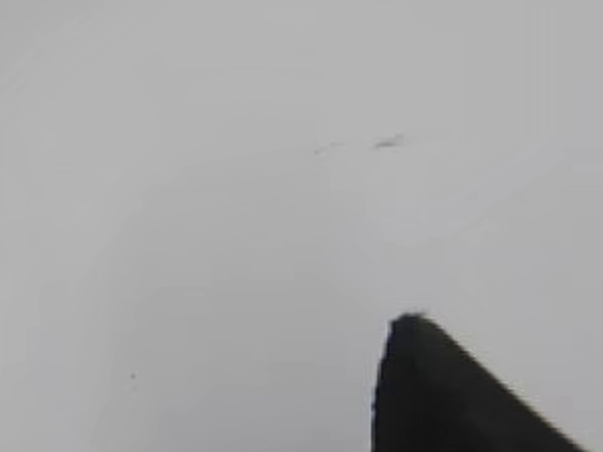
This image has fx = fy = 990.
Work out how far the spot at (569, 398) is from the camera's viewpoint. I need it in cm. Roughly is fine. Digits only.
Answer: 36
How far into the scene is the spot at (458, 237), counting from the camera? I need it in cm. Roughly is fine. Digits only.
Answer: 39
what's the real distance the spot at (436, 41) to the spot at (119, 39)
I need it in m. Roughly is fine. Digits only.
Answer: 0.14
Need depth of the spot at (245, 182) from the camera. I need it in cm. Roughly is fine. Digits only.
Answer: 39
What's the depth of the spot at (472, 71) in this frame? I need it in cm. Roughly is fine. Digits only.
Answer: 43
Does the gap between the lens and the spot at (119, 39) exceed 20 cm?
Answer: yes
